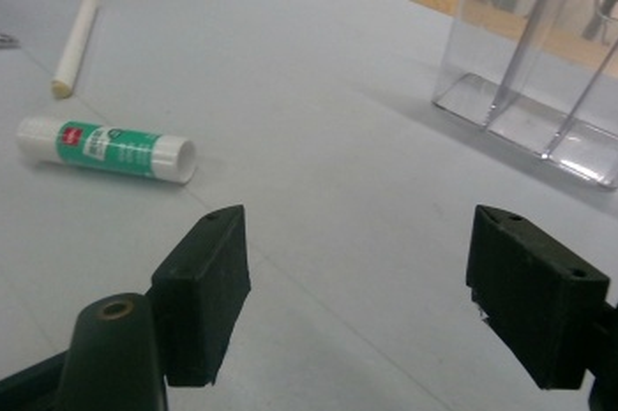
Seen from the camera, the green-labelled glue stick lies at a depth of 206 mm.
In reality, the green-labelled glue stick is 23 mm wide.
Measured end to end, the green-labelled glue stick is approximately 99 mm.
